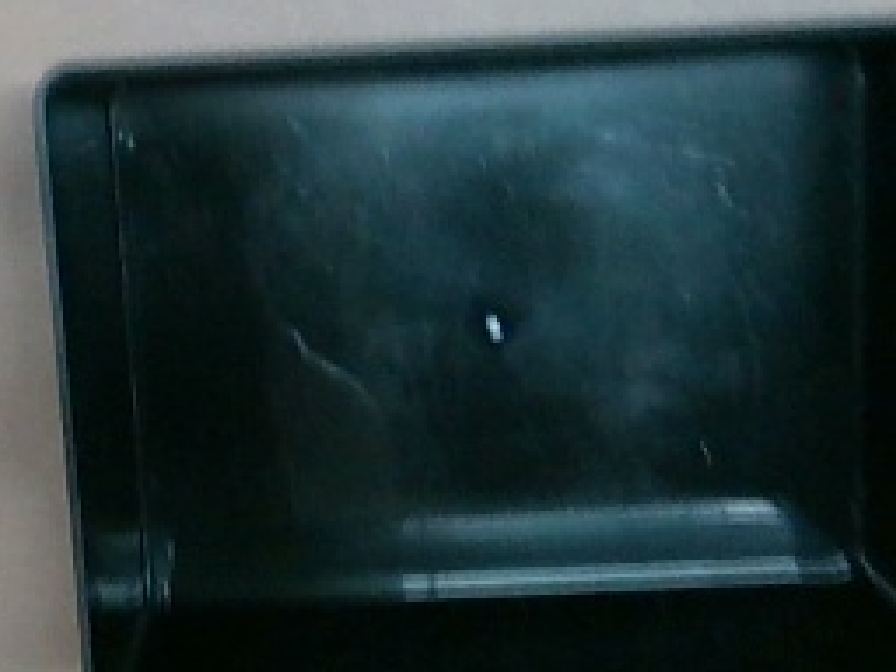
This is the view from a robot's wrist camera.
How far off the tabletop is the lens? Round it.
55 cm
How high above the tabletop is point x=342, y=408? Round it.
0 cm
